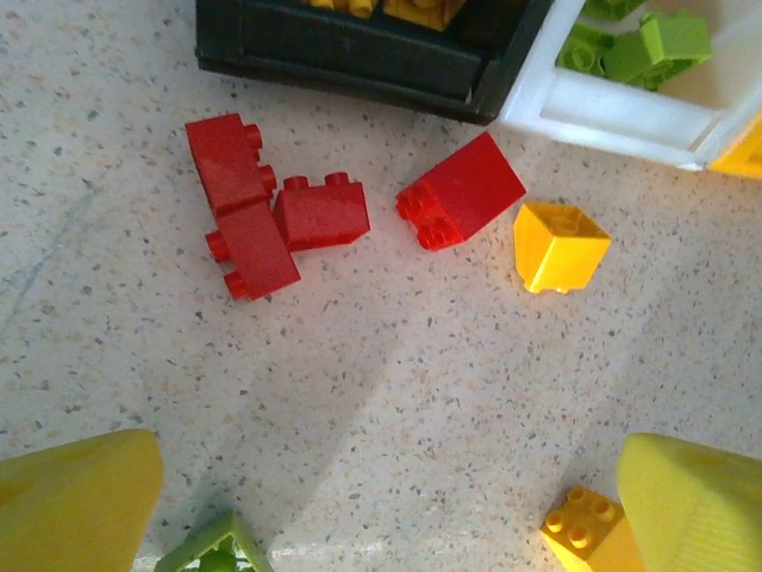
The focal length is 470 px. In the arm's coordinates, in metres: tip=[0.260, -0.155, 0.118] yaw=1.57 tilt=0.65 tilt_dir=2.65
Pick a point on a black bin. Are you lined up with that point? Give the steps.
Black bin: pixel (357, 54)
Going straight down, the gripper lands at: (302, 389)
Offset right in the picture ≈ 0.012 m
Offset up in the picture ≈ 0.127 m
Picture right, in the arm's axes = (cos(yaw), sin(yaw)) = (cos(1.57), sin(1.57)) = (0.001, 1.000)
Picture up, in the arm's axes = (-sin(yaw), cos(yaw)) = (-1.000, 0.001)
Move = offset right · picture right + offset up · picture up = 0.012 · (0.001, 1.000) + 0.127 · (-1.000, 0.001) = (-0.127, 0.012) m
Goal = tip + move = (0.260, -0.155) + (-0.127, 0.012) = (0.133, -0.143) m
Length of the move = √((-0.127)² + 0.012²) = 0.128 m
Lined up (within 0.02 m)? 0.128 ≥ 0.02, so no
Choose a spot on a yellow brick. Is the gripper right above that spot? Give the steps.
Yellow brick: pixel (560, 244)
Going straight down, the gripper lands at: (302, 389)
Offset right in the picture ≈ 0.106 m
Offset up in the picture ≈ 0.062 m
Picture right, in the arm's axes = (cos(yaw), sin(yaw)) = (cos(1.57), sin(1.57)) = (0.001, 1.000)
Picture up, in the arm's axes = (-sin(yaw), cos(yaw)) = (-1.000, 0.001)
Move = offset right · picture right + offset up · picture up = 0.106 · (0.001, 1.000) + 0.062 · (-1.000, 0.001) = (-0.062, 0.106) m
Goal = tip + move = (0.260, -0.155) + (-0.062, 0.106) = (0.198, -0.049) m
Length of the move = √((-0.062)² + 0.106²) = 0.123 m
Lined up (within 0.02 m)? 0.123 ≥ 0.02, so no
